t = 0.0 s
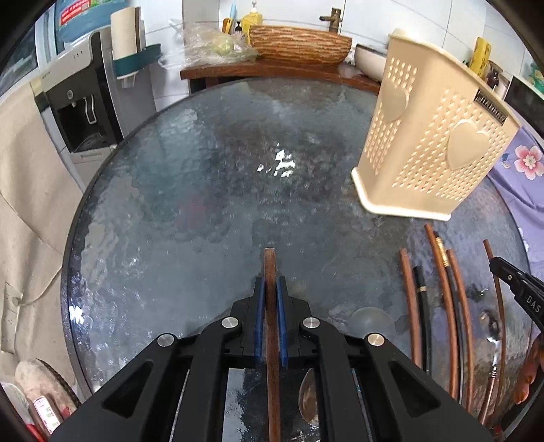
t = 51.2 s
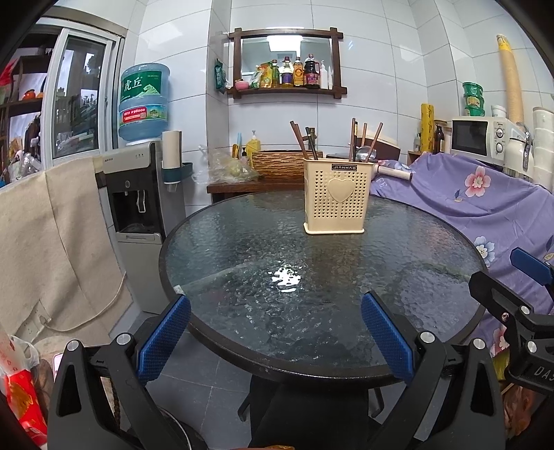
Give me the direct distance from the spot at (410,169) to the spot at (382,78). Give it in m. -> 0.794
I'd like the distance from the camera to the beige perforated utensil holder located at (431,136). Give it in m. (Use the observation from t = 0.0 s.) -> 0.105
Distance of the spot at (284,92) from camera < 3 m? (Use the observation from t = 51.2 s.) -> Yes
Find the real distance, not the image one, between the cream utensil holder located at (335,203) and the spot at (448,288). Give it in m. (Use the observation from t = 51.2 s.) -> 0.275
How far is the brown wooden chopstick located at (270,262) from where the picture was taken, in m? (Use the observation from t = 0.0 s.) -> 0.133
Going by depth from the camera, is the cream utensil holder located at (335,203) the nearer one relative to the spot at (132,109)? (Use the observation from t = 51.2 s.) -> Yes
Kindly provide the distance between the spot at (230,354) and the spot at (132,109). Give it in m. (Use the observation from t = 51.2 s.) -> 1.013
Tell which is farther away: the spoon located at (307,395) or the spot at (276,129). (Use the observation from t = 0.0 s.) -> spot at (276,129)
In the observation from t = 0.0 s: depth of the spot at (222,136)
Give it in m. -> 0.241
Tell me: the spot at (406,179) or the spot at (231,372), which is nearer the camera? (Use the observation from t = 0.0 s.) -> spot at (231,372)
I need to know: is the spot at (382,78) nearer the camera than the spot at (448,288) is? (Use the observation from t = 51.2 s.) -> No
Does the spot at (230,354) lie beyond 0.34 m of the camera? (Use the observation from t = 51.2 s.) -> No
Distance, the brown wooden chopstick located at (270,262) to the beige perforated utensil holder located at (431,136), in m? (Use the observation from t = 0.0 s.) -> 0.147
